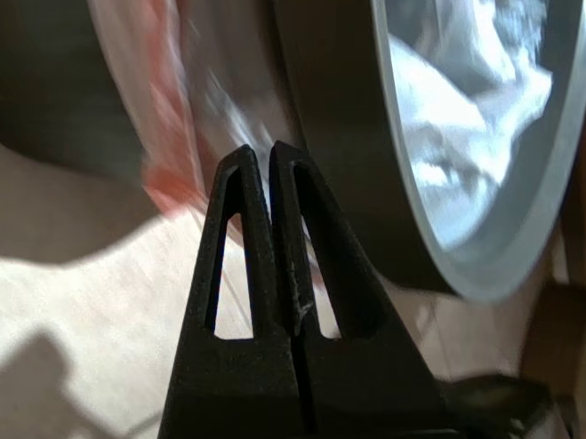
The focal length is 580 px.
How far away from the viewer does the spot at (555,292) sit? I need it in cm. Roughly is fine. 132 cm
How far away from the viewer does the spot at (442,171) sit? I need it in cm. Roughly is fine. 23 cm
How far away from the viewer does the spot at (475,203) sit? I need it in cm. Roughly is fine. 24 cm
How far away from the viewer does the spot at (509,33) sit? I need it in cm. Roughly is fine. 28 cm
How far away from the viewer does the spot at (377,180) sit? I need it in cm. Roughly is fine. 14 cm
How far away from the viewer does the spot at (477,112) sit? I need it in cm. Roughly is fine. 24 cm
